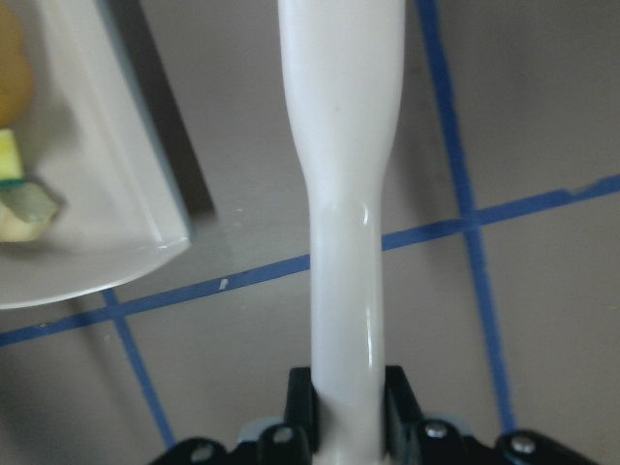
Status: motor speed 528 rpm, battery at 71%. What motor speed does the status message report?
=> 528 rpm
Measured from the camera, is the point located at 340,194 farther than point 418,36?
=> No.
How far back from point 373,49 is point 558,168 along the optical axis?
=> 11.0 cm.
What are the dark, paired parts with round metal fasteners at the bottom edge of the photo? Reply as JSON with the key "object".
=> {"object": "gripper jaws"}
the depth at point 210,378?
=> 31.3 cm.
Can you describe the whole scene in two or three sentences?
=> A long, smooth white object runs down the middle of the view, with its lower end between dark gripper jaws. Beneath it is a greyish surface crossed by blue lines. At the left is part of a white container holding a few items, some of them yellow or orange.
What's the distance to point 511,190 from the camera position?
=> 25.2 cm.
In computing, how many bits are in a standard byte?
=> Eight bits
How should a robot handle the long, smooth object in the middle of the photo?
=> Hold it firmly but gently by its narrow part so that it doesn't slip or twist.
